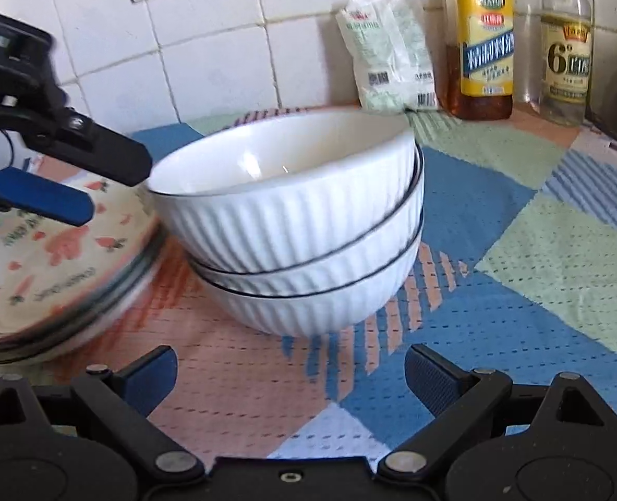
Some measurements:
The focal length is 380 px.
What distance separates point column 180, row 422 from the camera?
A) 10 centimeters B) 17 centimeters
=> B
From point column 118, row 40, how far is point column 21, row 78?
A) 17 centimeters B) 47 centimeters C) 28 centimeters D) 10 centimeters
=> B
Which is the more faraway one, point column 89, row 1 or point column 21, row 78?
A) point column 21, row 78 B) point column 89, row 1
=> B
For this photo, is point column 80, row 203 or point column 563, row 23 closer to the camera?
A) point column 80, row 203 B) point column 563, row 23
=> A
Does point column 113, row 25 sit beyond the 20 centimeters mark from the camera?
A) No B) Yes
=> B
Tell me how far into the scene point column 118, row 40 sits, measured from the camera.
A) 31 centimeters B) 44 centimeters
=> B
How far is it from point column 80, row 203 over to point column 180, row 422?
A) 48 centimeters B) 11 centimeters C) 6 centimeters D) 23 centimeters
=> B
